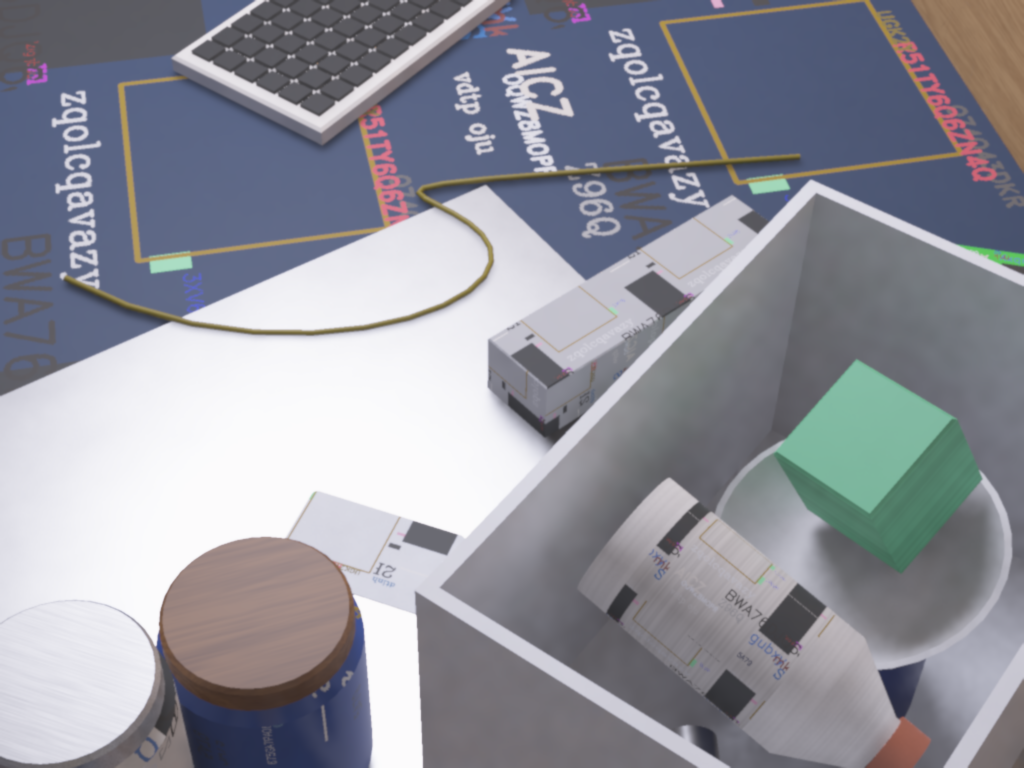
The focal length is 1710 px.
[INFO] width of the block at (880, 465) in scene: 7 centimeters.
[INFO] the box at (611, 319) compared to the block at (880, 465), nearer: The block.
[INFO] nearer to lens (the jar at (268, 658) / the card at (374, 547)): The jar.
